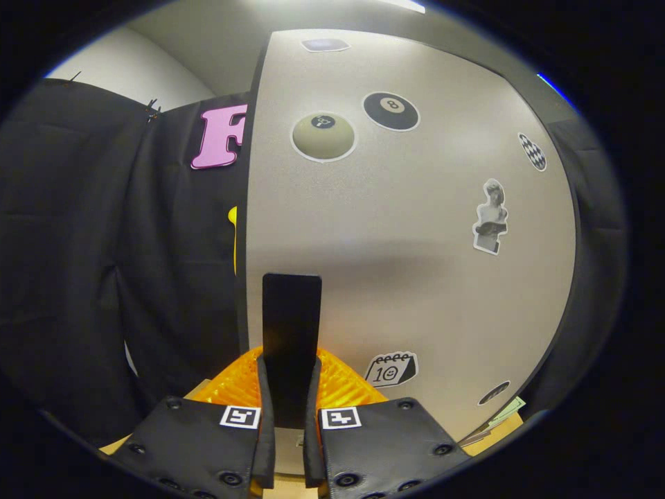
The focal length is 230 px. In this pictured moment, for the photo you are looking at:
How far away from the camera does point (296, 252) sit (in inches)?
5.40

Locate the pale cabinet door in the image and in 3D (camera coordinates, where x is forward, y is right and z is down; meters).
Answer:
(400, 263), at (0.139, 0.045, 0.010)

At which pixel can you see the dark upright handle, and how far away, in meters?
(291, 333), 0.106 meters

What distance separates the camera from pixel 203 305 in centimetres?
51.5

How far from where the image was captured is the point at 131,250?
51.4cm

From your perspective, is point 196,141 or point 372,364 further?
point 196,141

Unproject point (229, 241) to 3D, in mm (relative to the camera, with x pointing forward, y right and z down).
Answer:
(567, -283, -26)

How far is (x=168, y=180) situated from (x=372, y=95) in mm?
713

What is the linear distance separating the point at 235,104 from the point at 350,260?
0.83 m

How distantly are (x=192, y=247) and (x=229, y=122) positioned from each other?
0.49 m

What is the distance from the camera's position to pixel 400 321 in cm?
14.1

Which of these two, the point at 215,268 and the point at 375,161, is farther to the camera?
the point at 215,268

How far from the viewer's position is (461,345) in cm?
14.3

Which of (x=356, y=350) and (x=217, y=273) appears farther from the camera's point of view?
(x=217, y=273)

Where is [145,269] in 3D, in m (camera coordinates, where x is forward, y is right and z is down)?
(0.512, -0.583, 0.069)

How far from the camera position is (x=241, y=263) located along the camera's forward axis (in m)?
0.14

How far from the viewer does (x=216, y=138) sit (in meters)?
0.57

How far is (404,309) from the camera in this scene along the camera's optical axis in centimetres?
14.1

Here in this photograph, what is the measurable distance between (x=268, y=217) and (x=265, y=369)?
104 millimetres
